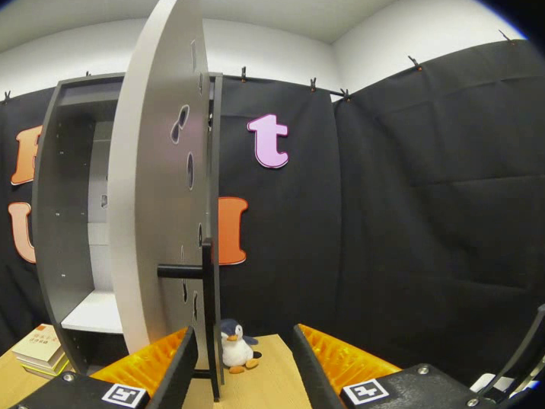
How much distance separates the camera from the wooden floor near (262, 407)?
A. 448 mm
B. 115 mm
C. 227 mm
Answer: A. 448 mm
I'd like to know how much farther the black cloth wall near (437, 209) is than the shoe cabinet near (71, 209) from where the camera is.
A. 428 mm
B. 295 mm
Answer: B. 295 mm
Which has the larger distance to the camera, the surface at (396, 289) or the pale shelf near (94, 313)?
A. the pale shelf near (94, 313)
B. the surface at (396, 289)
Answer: B. the surface at (396, 289)
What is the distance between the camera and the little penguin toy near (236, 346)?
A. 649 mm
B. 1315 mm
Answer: A. 649 mm
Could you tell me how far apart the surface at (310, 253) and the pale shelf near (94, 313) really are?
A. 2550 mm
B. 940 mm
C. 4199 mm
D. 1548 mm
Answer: B. 940 mm
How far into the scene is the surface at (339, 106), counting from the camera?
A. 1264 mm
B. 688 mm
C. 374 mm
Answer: A. 1264 mm
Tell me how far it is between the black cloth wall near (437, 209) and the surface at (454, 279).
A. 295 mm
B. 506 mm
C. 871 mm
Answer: A. 295 mm
